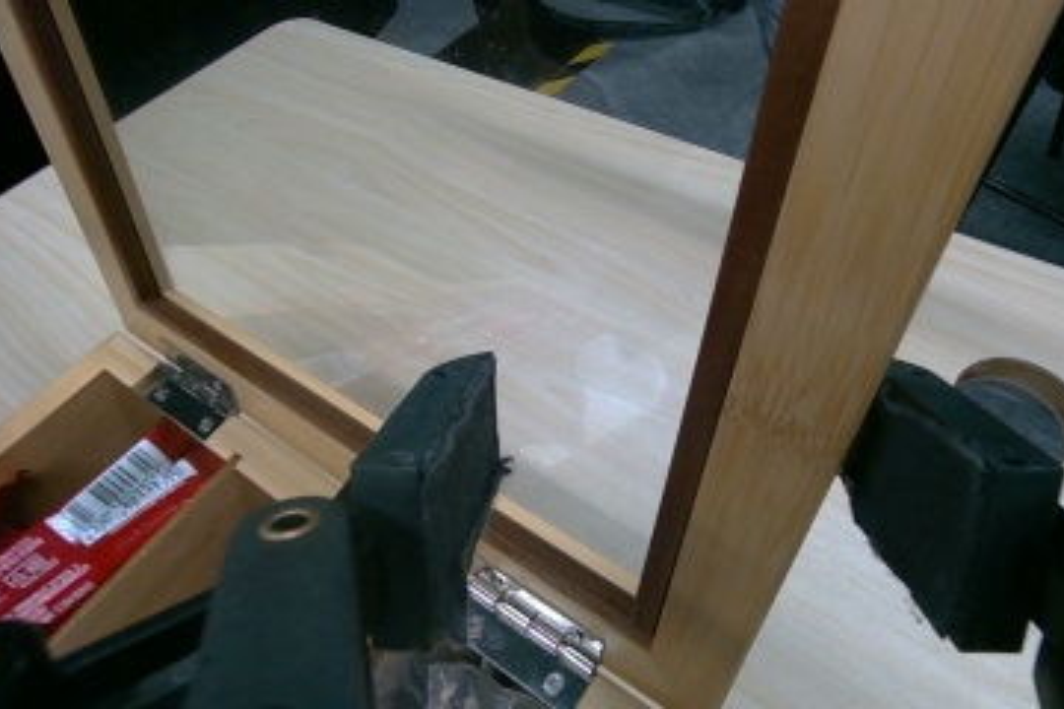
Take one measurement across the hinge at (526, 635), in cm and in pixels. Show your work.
Actual size ≈ 1.8 cm
Edge pixels: (503, 670), (546, 607)
Size in pixels = √((546 - 503)² + (670 - 607)²) = 76 px
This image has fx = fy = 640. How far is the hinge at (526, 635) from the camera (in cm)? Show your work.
Distance = focal length × actual size / size in pixels = 640 × 1.8 / 76 = 15.2 cm
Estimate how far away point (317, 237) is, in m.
0.346
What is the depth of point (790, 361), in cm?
7.2
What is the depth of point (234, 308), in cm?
32.2
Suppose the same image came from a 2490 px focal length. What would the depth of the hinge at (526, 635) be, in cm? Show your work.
Distance = focal length × actual size / size in pixels = 2490 × 1.8 / 76 = 59.0 cm
